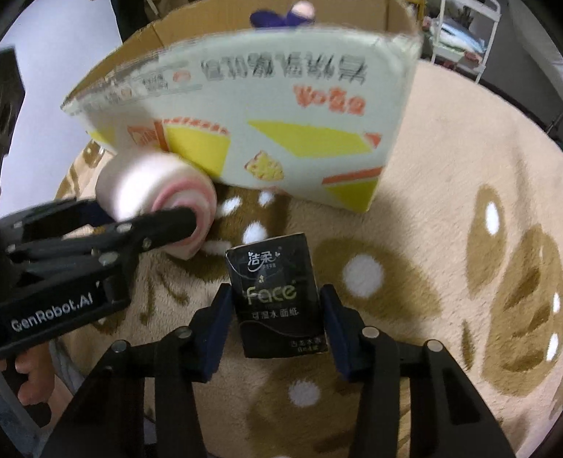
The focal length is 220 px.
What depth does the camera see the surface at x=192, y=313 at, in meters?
0.143 m
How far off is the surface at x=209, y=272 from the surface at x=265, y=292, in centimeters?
5.9 cm
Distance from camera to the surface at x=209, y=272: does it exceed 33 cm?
no
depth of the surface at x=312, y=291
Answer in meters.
0.105 m
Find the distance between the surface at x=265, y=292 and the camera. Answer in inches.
4.3 in
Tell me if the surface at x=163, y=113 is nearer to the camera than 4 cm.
no
